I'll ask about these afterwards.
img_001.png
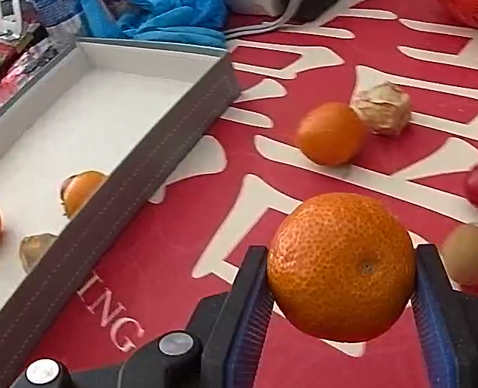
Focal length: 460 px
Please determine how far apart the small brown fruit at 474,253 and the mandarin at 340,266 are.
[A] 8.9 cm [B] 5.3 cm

A

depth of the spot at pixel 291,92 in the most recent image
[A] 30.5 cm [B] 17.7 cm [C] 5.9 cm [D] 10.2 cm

A

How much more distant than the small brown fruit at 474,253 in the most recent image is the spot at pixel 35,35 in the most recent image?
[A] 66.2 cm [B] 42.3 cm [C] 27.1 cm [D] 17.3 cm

B

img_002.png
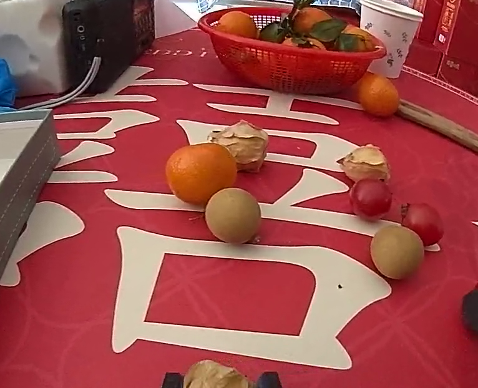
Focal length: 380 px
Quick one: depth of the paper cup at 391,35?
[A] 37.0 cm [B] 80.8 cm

A

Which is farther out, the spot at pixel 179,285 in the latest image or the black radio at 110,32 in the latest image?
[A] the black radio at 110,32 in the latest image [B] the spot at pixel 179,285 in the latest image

A

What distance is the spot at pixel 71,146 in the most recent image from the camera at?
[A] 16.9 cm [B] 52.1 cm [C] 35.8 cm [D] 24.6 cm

D

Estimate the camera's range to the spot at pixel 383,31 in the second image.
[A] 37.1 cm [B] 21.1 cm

A

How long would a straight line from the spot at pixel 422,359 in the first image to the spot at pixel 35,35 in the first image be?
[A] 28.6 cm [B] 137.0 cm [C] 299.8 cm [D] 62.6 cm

D

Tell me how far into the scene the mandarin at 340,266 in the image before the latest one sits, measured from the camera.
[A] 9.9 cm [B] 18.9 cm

A

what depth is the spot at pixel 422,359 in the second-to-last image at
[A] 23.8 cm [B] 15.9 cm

B

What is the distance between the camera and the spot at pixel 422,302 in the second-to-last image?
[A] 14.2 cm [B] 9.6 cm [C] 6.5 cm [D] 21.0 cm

B

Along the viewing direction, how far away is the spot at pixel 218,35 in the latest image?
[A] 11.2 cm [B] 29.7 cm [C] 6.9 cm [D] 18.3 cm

B

